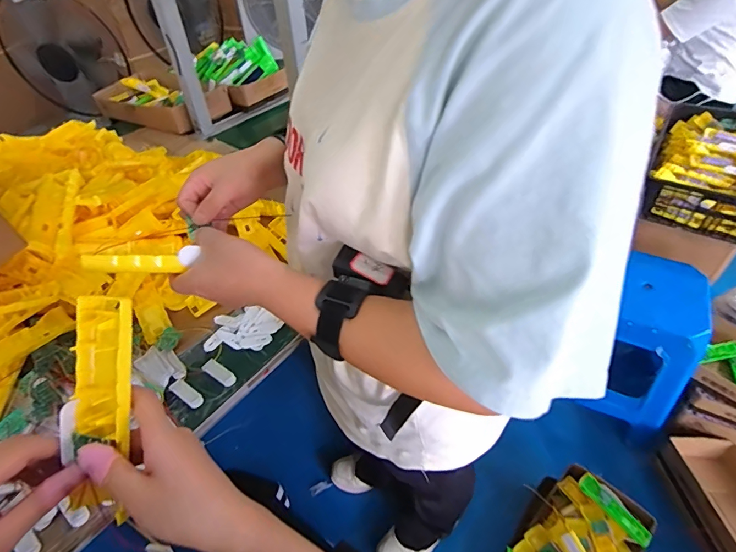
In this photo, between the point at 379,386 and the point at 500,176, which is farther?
the point at 379,386

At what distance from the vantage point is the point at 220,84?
1348 mm

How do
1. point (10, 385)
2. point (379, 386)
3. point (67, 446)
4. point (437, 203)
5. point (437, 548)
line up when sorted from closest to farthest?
1. point (437, 203)
2. point (67, 446)
3. point (379, 386)
4. point (10, 385)
5. point (437, 548)

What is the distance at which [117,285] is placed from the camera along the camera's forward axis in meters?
0.68

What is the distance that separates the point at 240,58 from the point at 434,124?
4.528ft

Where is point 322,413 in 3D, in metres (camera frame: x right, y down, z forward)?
(-0.145, 0.432, 1.324)

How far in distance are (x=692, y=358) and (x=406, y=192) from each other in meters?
1.15

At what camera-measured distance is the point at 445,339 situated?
0.28 meters

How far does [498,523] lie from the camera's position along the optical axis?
1.11 meters

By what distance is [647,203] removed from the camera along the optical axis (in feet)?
4.09

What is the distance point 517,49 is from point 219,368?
0.60 metres

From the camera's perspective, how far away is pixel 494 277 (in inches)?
10.05

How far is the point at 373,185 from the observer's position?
308mm

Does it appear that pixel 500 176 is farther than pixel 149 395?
No

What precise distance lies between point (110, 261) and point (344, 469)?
3.464 ft

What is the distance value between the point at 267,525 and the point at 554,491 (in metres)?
1.08

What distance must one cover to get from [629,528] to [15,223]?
55.08 inches

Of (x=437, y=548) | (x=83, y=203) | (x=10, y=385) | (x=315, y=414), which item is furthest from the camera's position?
(x=315, y=414)

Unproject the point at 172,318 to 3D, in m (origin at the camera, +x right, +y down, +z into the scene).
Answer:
(-0.339, 0.073, 0.729)

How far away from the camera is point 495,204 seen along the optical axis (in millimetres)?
241

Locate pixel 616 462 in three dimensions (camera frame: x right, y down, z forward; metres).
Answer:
(0.786, 0.590, 1.327)

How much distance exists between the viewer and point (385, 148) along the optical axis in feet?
0.94

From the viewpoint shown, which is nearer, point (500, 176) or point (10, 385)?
point (500, 176)
